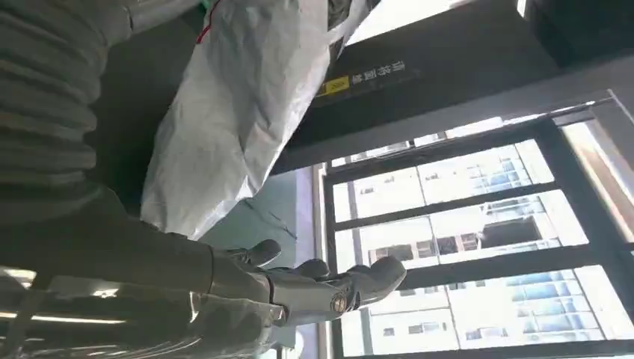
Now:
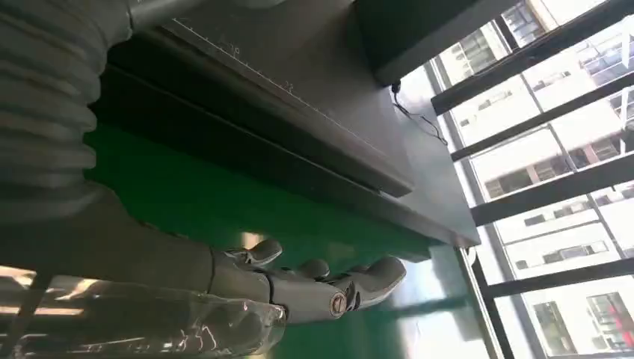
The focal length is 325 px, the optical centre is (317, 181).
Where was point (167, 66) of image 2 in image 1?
out of view
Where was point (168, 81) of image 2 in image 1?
out of view
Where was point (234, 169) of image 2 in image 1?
out of view
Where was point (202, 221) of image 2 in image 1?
out of view
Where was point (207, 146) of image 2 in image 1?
out of view
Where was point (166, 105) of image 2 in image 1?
out of view
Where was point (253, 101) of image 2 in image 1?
out of view
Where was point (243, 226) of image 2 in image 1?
out of view
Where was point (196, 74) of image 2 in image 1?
out of view
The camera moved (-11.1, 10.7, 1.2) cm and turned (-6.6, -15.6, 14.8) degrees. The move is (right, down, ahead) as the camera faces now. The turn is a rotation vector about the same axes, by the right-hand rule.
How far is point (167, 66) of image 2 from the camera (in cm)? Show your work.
Match in image 1: out of view, so can't triangulate
Depth by eye ≈ 18.1 cm
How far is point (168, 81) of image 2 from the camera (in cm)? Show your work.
Match in image 1: out of view, so can't triangulate
Depth by eye ≈ 19.1 cm
